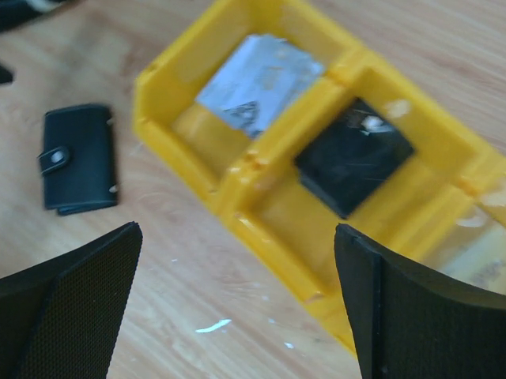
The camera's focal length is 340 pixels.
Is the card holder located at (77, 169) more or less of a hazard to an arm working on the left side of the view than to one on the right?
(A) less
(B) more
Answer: B
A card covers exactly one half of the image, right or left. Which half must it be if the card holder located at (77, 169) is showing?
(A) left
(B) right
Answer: B
